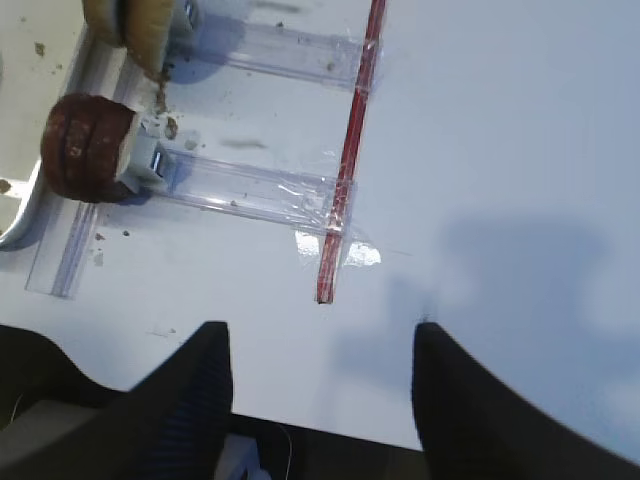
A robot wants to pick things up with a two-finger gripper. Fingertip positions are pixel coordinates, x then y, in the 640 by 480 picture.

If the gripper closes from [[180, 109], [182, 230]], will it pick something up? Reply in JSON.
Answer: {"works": false, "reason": "slips"}

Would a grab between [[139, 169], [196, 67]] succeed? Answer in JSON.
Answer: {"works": false, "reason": "finger_hits_object"}

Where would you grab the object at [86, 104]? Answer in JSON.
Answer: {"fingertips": [[89, 223], [135, 94]]}

